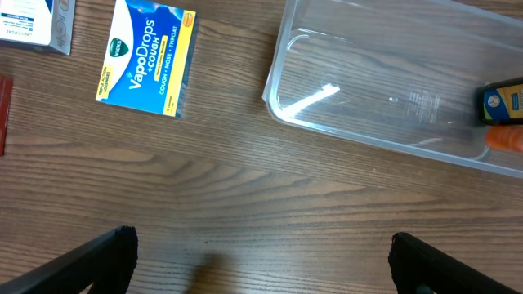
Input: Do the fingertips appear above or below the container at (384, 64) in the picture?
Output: below
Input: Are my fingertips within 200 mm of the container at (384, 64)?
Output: no
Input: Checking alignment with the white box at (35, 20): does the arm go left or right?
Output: left
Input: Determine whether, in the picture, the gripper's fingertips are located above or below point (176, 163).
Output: below
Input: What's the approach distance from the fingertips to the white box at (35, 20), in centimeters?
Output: around 20.9 cm
